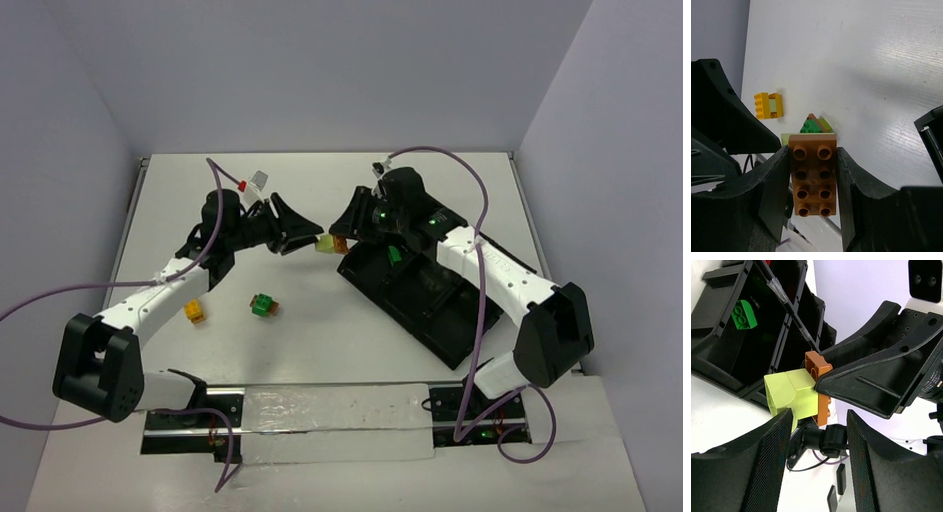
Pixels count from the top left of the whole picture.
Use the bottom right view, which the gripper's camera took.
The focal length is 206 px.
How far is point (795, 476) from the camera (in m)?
0.607
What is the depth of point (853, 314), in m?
0.704
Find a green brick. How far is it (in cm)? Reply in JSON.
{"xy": [744, 314], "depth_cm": 34.5}
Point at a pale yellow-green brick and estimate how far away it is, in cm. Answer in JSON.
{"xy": [787, 395], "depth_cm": 16.0}
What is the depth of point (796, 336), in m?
0.447
